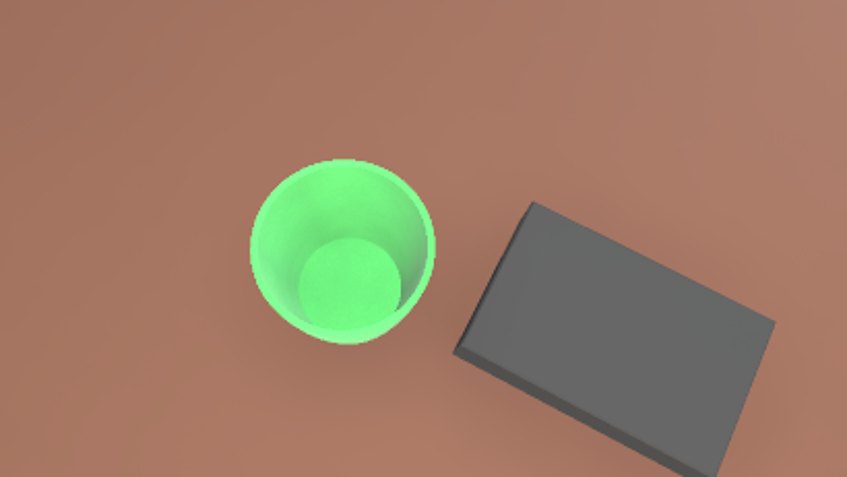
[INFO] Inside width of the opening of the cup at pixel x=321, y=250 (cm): 5.4 cm
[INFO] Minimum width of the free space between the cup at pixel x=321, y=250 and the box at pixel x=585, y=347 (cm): 2.2 cm
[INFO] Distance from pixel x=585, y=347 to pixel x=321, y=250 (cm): 10.9 cm
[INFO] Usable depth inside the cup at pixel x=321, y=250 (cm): 6.3 cm
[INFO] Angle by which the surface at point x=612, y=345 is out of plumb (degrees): 90°
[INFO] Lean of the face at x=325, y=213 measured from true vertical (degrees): 7°
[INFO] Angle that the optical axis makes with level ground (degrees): 74°
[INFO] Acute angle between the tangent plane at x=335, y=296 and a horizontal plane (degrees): 0°
